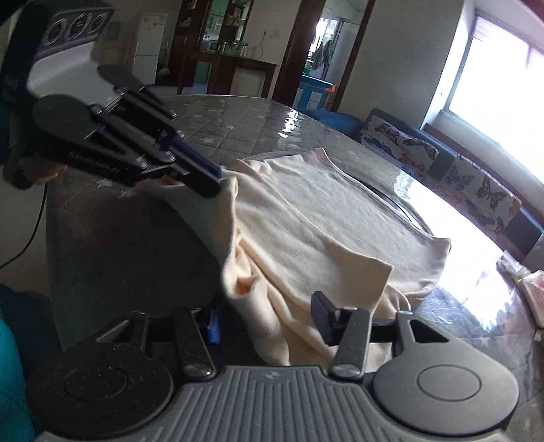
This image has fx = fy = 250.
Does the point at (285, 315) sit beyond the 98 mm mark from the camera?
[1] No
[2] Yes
[2] Yes
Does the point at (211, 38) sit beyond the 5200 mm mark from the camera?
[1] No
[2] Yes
[1] No
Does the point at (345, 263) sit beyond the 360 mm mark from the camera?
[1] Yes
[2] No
[2] No
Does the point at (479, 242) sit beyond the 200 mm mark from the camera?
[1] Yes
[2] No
[1] Yes
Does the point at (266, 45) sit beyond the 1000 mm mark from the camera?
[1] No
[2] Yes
[2] Yes
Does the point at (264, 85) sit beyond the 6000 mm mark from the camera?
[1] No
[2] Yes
[1] No
